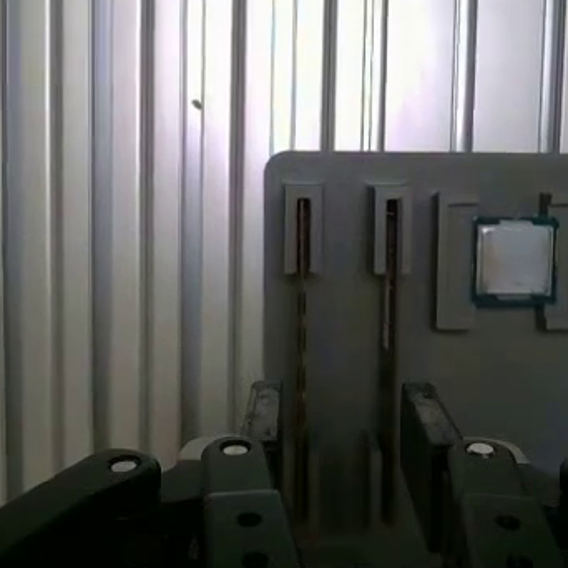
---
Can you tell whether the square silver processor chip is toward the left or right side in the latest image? right
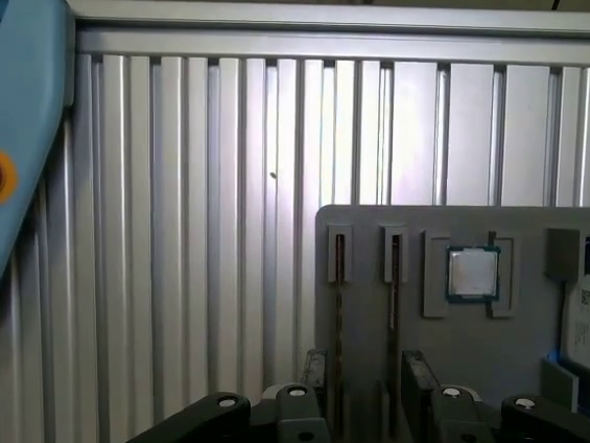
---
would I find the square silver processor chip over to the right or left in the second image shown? right
